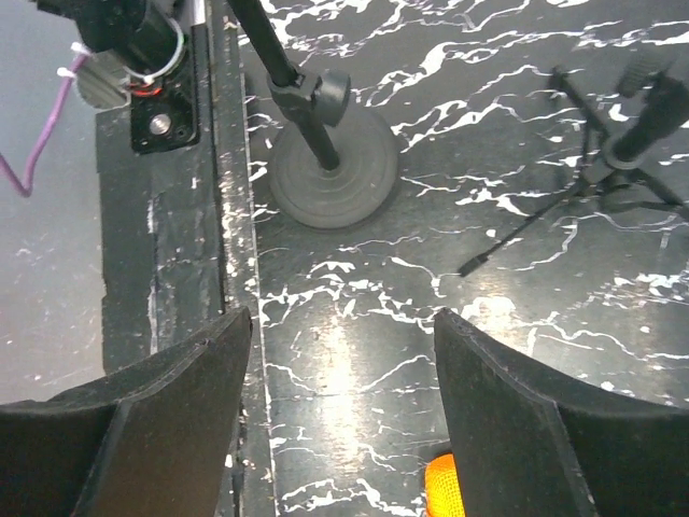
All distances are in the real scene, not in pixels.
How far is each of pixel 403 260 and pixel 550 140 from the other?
150 millimetres

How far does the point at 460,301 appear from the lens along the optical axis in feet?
1.074

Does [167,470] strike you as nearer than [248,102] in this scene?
Yes

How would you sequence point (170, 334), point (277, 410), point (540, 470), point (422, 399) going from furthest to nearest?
1. point (170, 334)
2. point (277, 410)
3. point (422, 399)
4. point (540, 470)

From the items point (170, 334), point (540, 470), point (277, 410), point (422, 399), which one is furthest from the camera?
point (170, 334)

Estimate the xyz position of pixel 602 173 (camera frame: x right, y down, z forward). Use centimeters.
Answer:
(14.9, -5.1, 24.2)

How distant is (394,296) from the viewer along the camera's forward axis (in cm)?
33.8

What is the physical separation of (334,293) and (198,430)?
25.3cm

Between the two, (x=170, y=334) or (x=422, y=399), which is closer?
(x=422, y=399)

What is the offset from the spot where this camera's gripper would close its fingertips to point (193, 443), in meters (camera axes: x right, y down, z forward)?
(-0.033, 0.021, -0.055)

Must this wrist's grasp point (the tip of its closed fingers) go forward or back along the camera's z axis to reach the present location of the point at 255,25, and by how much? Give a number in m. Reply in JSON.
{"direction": "forward", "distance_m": 0.032}

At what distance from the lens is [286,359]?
0.349 meters

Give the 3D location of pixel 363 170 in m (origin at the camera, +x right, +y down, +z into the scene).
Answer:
(0.015, -0.075, 0.342)

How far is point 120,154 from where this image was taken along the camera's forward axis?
41.4cm

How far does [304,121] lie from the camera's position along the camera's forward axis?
24.9 centimetres

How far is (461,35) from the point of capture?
1.179 feet

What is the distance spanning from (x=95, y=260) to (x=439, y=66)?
36.3 centimetres

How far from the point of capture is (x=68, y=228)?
1.356 feet

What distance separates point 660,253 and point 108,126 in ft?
1.642

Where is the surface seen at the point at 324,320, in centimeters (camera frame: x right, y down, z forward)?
(-1.7, 4.7, 34.7)

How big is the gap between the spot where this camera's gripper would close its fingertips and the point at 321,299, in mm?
202

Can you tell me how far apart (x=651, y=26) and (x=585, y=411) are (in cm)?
39.8

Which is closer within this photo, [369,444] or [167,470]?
[167,470]

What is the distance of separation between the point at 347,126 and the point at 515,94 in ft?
0.459

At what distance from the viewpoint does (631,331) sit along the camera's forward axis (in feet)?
0.984

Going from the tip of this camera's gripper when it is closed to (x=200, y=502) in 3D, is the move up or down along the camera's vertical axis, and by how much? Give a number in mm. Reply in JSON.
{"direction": "down", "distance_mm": 37}

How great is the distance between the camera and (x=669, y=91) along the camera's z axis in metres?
0.173
